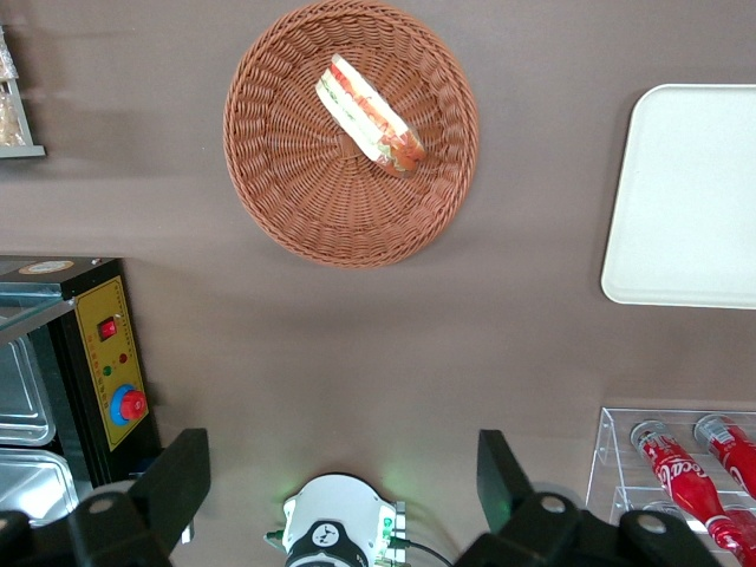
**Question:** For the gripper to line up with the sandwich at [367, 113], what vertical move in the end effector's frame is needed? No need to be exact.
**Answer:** Relative to where the jaws point in the wrist view, the sandwich at [367, 113] is 0.18 metres up.

